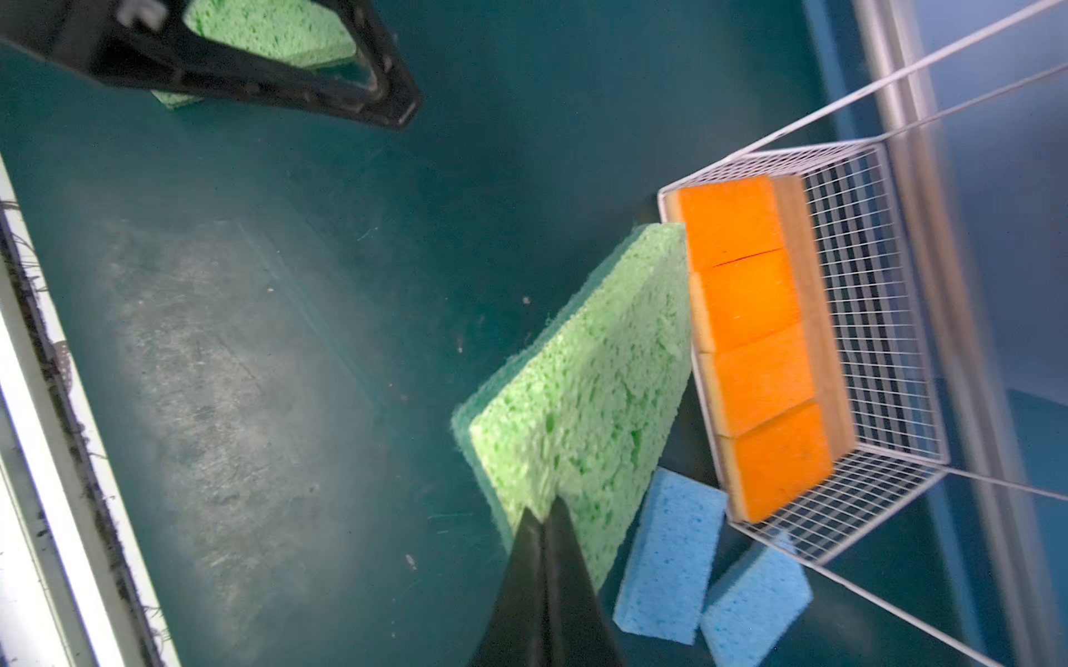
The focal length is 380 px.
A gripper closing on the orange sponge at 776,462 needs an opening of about 2.9 inches.
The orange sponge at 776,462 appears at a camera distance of 13.3 inches.
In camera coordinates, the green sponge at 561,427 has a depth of 3.8 inches.
